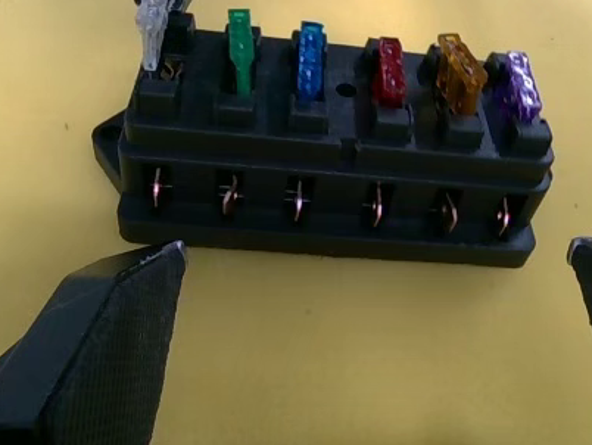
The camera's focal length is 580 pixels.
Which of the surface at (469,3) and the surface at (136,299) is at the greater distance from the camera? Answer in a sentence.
For the surface at (469,3) versus the surface at (136,299), the deeper object is the surface at (469,3).

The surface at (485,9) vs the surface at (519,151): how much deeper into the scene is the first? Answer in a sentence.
From the camera, the surface at (485,9) is more distant than the surface at (519,151) by 0.080 m.

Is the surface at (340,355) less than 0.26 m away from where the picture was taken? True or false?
true

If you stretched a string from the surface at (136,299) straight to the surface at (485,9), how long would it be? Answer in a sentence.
The distance from the surface at (136,299) to the surface at (485,9) is 0.176 m.

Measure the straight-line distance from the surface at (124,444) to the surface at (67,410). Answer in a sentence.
The direct distance between the surface at (124,444) and the surface at (67,410) works out to 0.015 m.

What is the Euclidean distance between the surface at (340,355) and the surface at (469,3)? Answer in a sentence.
The estimated distance from the surface at (469,3) to the surface at (340,355) is 0.146 m.

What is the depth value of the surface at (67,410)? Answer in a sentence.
The estimated depth of the surface at (67,410) from the camera is 0.061 m.

